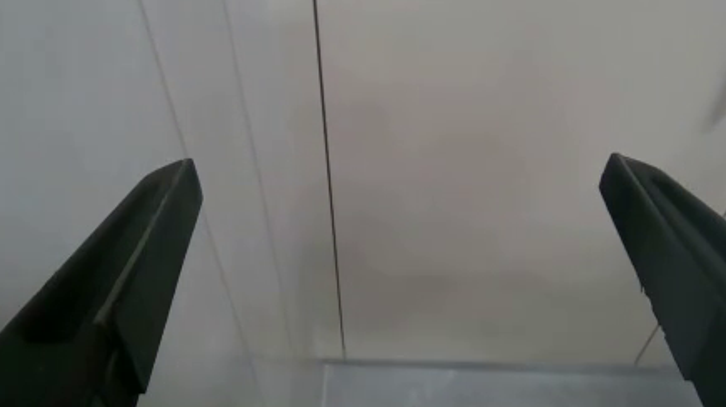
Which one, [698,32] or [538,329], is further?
[538,329]

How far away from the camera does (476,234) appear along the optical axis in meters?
0.563

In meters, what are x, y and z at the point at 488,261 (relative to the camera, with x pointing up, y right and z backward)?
(-0.063, 0.137, -0.596)

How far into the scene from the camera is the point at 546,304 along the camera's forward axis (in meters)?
0.658

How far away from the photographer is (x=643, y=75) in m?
0.427

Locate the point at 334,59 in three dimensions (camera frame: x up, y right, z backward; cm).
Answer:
(11.2, -2.2, -42.3)

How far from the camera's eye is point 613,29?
399 mm

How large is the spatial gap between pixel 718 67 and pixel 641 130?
0.241 ft

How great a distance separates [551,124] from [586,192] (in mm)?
97

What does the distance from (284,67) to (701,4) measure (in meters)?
0.316

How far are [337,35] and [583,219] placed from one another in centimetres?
31.1

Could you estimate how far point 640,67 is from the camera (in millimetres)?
421

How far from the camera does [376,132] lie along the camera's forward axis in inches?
18.62

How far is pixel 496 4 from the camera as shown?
0.386m

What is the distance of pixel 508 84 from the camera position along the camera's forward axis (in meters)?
0.434

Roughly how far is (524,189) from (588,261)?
142mm

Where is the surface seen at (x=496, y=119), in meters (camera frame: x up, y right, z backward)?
(0.071, 0.113, -0.459)

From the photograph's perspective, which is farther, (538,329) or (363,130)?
(538,329)

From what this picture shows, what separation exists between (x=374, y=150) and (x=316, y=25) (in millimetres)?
124

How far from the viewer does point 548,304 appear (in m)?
0.658

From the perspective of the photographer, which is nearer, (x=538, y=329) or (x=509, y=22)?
(x=509, y=22)
